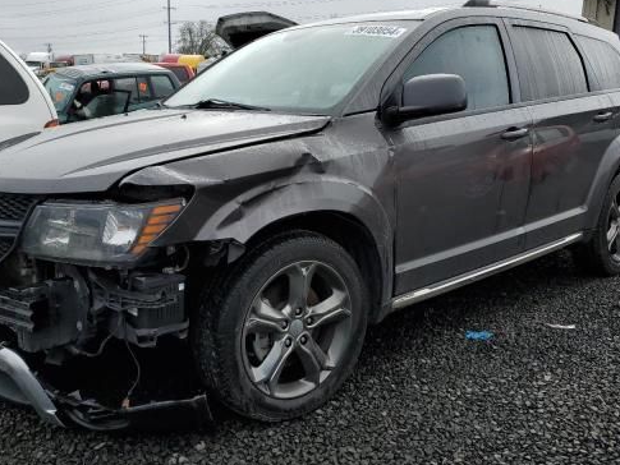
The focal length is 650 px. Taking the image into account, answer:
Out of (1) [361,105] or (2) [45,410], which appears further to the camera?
(1) [361,105]

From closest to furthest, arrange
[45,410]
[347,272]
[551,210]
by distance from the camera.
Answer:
[45,410] < [347,272] < [551,210]

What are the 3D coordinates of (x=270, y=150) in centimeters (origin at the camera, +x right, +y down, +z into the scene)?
(-15, -32, 250)

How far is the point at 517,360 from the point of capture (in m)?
3.26

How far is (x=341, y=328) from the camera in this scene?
2.80 meters

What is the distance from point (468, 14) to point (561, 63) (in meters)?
0.92

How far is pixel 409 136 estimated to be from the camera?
2959mm

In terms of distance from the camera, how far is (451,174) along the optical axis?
3115mm

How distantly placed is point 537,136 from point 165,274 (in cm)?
236

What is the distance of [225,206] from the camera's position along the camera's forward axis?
2309mm

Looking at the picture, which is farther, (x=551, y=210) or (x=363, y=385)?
(x=551, y=210)

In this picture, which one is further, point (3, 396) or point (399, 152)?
point (399, 152)

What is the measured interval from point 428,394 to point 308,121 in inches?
51.9

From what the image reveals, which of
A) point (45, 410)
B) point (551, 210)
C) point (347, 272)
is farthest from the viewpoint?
point (551, 210)

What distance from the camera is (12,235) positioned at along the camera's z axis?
2344 millimetres

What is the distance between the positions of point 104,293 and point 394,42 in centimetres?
179

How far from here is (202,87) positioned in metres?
3.72

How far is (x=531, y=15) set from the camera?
3.92 m

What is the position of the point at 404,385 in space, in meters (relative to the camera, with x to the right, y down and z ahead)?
(0.43, 0.70, 3.01)

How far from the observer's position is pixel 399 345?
343 cm

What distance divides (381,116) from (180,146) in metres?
0.94

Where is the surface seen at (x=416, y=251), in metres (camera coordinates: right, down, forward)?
(0.50, 0.09, 3.07)

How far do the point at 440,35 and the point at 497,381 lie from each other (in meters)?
1.72
